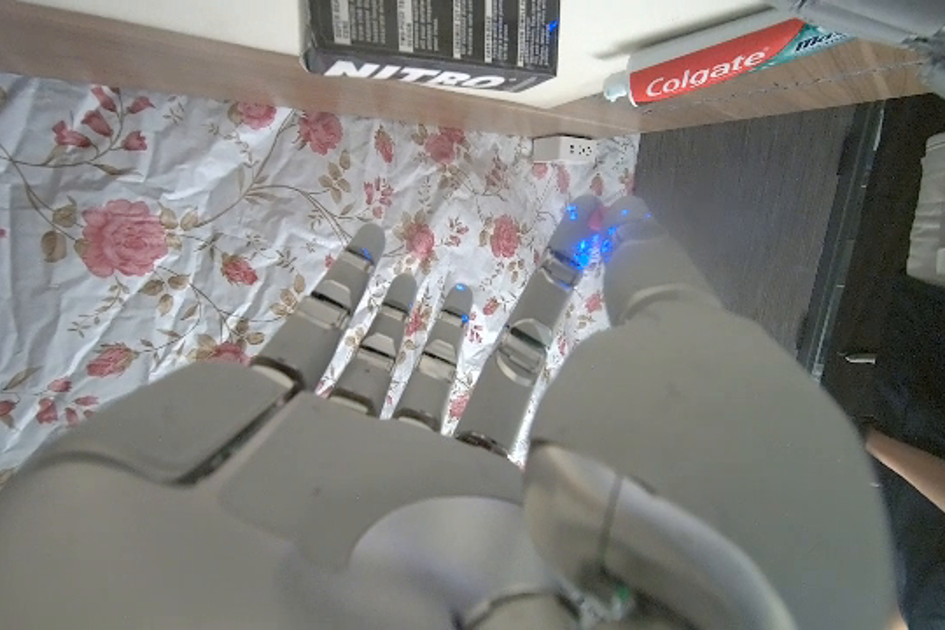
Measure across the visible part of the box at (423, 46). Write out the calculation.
Physical span ≈ 12.9 cm
Edge pixels: (303, 46), (555, 46)
Span in pixels = 555 − 303 = 252 px
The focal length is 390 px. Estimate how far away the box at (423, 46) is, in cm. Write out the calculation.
Distance = focal length × physical span / span in pixels = 390 × 12.9 / 252 = 20.0 cm
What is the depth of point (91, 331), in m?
0.44
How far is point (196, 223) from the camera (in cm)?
48.3
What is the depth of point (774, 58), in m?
0.26
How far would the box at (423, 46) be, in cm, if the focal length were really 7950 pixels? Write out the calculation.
Distance = focal length × physical span / span in pixels = 7950 × 12.9 / 252 = 407.0 cm
